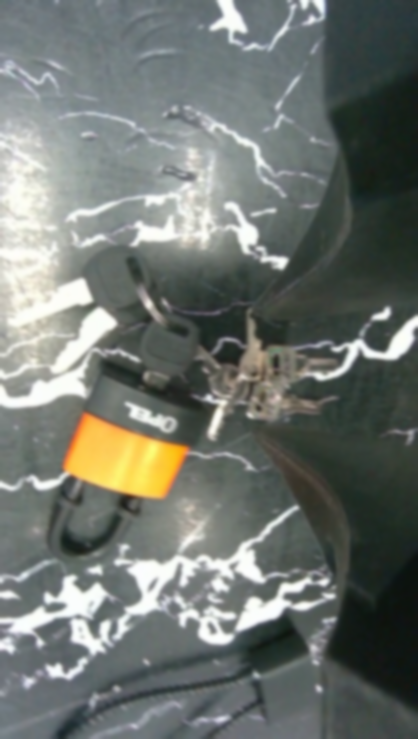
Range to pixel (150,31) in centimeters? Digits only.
13.7
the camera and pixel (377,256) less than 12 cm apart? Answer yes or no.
yes
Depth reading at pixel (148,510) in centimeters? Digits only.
17.0
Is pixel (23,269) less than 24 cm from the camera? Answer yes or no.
yes
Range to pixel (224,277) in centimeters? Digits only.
16.3
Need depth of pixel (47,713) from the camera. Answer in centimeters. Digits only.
17.2
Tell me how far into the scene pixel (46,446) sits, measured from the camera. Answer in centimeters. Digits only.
15.1
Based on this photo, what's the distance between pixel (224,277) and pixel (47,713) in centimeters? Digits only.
21.3
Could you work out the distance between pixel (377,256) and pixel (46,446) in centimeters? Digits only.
13.8
